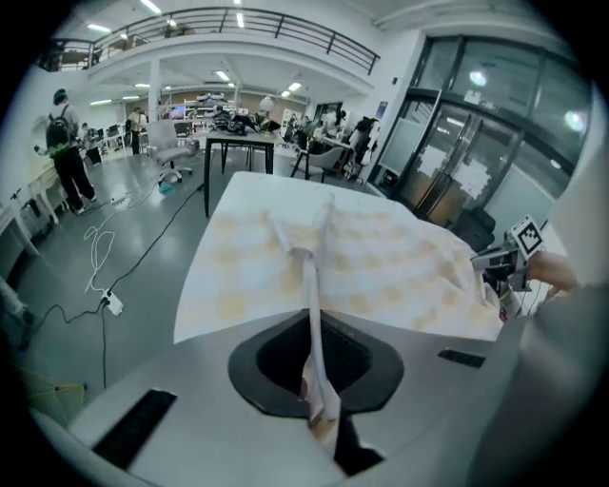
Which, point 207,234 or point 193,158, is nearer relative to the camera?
point 207,234

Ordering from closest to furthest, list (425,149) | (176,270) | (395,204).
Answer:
(395,204)
(176,270)
(425,149)

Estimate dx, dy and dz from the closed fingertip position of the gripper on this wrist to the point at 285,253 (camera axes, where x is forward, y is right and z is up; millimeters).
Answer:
(84, -38, 37)

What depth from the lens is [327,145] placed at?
119.17 inches

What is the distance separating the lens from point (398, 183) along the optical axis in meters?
2.712

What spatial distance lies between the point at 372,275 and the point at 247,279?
0.191 m

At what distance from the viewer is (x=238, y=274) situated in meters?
0.166

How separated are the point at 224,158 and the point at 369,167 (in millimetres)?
3298

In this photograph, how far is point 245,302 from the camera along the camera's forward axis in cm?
14.4

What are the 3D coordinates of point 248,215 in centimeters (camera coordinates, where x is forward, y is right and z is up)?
(25.0, -10.9, 4.8)

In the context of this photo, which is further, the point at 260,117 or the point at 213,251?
the point at 260,117

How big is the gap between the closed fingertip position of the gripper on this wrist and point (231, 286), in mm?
106

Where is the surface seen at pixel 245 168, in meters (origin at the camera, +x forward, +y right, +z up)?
(2.273, -1.122, 1.296)

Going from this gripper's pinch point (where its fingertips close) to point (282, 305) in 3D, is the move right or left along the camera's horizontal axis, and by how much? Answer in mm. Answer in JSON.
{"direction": "left", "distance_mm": 38}

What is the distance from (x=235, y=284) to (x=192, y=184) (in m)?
2.231

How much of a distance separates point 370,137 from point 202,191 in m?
3.405

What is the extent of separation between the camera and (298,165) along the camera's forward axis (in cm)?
154.3

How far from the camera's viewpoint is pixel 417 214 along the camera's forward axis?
2.462 m

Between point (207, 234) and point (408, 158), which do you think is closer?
point (207, 234)

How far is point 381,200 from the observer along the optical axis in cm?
53.3

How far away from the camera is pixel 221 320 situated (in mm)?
123

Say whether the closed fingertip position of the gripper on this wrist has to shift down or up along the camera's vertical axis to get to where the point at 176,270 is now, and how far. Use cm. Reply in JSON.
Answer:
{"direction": "down", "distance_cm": 15.9}

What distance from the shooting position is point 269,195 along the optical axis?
1.049 ft

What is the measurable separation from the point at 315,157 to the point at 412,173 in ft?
7.821

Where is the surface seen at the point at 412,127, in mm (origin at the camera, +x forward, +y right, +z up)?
(2207, 2259, 2472)

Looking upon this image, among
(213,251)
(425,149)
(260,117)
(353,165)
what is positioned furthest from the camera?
(353,165)

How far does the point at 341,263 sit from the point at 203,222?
146.0 centimetres
